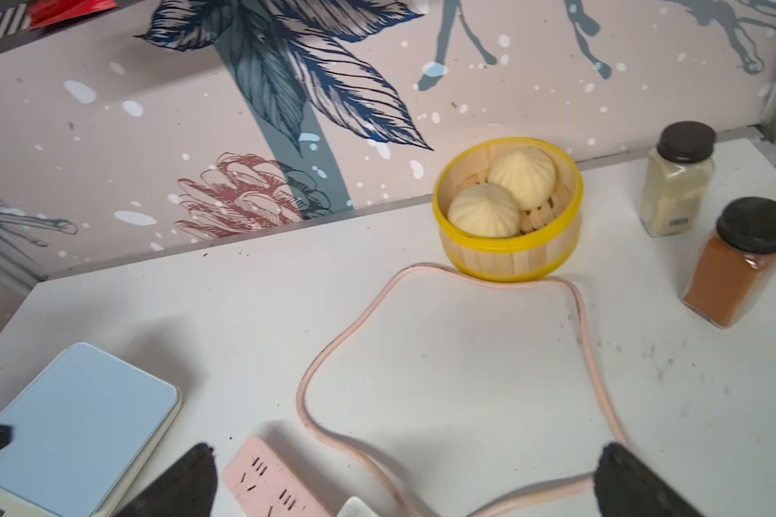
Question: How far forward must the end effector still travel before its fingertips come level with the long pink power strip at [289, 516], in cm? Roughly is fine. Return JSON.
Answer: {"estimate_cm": 12}

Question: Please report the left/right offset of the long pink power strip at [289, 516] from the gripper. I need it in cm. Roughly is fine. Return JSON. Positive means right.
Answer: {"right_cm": -9}

